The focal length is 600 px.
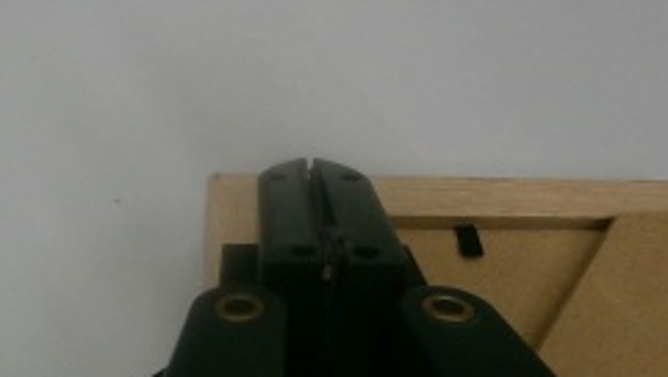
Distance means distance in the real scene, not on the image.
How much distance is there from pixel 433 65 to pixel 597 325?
0.275 feet

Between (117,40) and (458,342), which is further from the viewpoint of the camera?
(117,40)

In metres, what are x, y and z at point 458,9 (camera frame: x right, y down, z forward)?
(0.038, -0.056, 0.195)

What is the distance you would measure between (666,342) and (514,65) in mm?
88

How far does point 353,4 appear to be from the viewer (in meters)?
0.19

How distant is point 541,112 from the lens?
0.18 meters

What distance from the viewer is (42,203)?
5.23 inches

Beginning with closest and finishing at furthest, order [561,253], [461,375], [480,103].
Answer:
[461,375] → [561,253] → [480,103]

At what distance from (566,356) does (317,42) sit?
103 millimetres

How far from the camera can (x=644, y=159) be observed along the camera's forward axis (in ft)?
0.59

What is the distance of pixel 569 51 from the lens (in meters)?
0.20

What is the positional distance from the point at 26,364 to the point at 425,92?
124 millimetres

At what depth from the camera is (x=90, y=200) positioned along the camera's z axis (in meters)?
0.14

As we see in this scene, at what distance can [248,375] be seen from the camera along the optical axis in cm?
6.0

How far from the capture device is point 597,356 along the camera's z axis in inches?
5.09

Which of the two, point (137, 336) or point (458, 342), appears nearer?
point (458, 342)

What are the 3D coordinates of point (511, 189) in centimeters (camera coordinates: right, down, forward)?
(4.3, 0.0, 15.6)

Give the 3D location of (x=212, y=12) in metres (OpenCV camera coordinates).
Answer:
(-0.036, -0.051, 0.172)

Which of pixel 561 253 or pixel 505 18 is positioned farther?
pixel 505 18

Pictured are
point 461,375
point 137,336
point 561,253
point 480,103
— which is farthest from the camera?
point 480,103

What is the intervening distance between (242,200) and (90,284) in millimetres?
40

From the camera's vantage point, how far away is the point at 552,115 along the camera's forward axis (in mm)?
182
